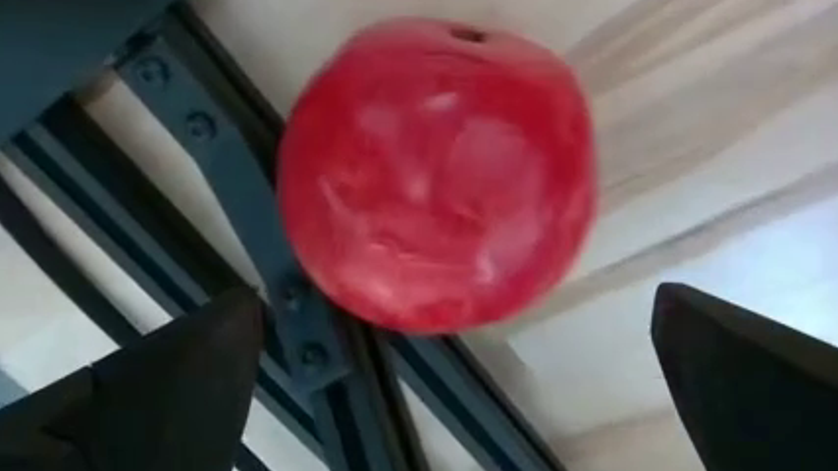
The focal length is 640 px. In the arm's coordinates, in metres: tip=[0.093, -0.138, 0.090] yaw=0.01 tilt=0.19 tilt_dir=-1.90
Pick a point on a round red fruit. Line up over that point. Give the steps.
Round red fruit: at (436, 177)
Going straight down, the gripper lands at: (455, 198)
Offset right in the picture ~ -0.004 m
Offset up in the picture ~ 0.004 m
Picture right, in the arm's axes = (cos(yaw), sin(yaw)) = (cos(0.01), sin(0.01)) = (1.000, 0.010)
Picture up, in the arm's axes = (-sin(yaw), cos(yaw)) = (-0.010, 1.000)
Move = offset right * picture right + offset up * picture up = -0.004 * (1.000, 0.010) + 0.004 * (-0.010, 1.000) = (-0.004, 0.004) m
Goal = tip + move = (0.093, -0.138) + (-0.004, 0.004) = (0.089, -0.134) m
Distance to move = sqrt((-0.004)**2 + 0.004**2) = 0.006 m
Already lined up (within 0.02 m)? 0.006 < 0.02, so yes
